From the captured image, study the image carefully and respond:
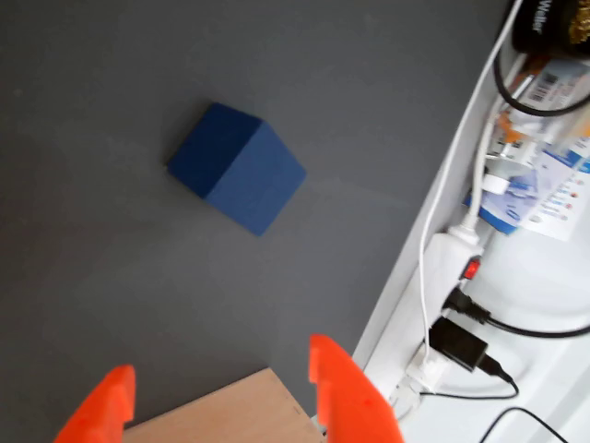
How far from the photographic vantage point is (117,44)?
0.418 ft

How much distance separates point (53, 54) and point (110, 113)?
27mm

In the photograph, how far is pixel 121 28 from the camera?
0.413 ft

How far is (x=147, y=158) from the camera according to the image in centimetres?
15.5

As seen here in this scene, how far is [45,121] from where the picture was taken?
124 millimetres

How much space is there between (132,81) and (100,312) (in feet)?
0.40

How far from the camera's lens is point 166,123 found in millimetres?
153

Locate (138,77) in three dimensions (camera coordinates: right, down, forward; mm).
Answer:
(-66, -63, 138)

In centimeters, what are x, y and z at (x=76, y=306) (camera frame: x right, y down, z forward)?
(-11.1, 4.2, 16.5)

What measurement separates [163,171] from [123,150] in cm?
2.1

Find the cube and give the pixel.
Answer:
(236, 168)

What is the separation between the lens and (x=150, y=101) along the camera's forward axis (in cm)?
14.5

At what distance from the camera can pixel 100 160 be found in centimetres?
14.3

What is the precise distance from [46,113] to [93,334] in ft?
0.39

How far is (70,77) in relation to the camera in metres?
0.12
